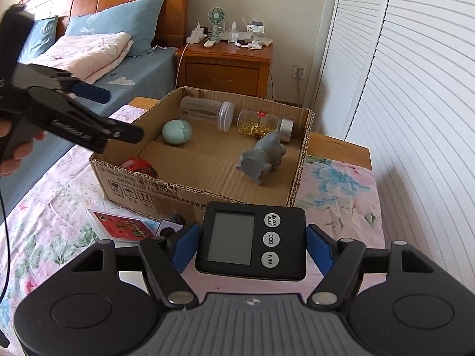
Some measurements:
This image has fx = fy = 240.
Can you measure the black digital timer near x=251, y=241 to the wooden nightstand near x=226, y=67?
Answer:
113 centimeters
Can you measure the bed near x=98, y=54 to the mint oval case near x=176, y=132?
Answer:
82 centimeters
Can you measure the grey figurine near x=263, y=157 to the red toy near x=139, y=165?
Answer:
17 centimeters
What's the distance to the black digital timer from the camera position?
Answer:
12 centimeters
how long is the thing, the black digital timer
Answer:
5 centimeters
